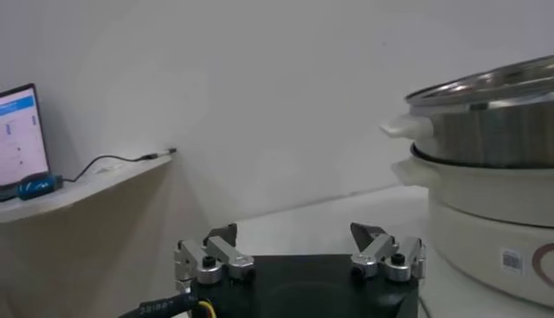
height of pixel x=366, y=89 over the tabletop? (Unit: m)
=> 0.236m
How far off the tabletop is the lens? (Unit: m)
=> 0.249m
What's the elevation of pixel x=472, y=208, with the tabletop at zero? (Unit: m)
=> 0.096m
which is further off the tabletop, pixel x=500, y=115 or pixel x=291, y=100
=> pixel x=291, y=100
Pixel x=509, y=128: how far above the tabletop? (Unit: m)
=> 0.182m
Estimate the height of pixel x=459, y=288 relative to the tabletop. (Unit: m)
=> 0.000m
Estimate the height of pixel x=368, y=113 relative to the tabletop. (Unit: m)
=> 0.182m
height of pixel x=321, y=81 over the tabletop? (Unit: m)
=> 0.280m
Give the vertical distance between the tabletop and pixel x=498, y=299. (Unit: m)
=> 0.000m
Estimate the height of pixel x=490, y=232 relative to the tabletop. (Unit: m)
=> 0.076m
